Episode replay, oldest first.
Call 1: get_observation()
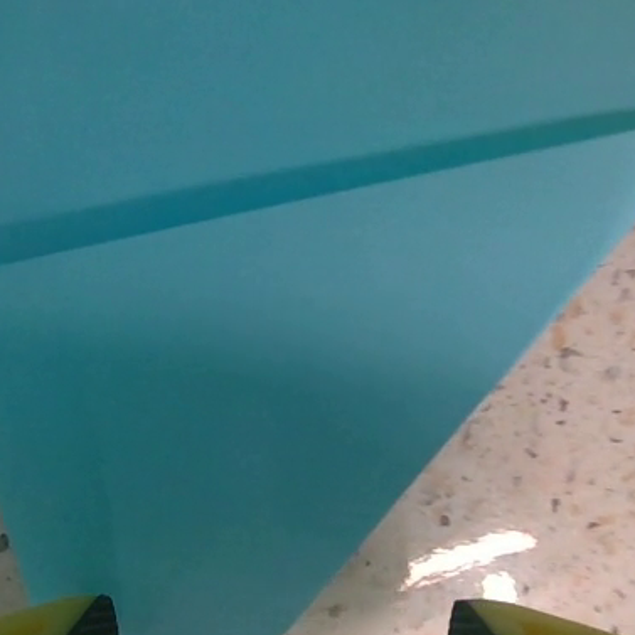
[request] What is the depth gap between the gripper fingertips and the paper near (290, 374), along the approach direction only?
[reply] Close to 34mm.
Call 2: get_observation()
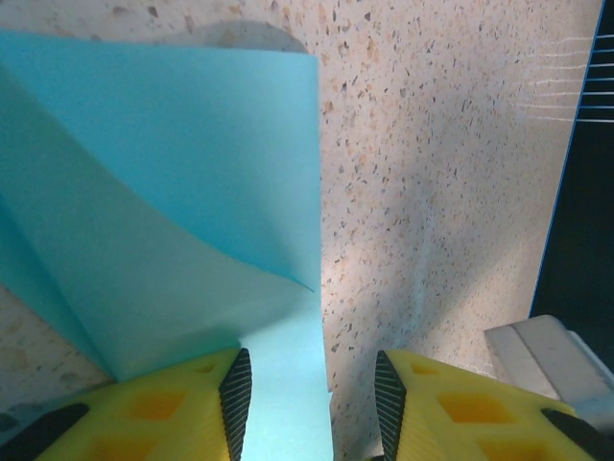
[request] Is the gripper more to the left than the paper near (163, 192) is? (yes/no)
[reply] No.
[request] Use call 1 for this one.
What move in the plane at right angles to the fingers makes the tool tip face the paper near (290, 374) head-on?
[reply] 1mm right and 24mm up to line up with the paper near (290, 374).
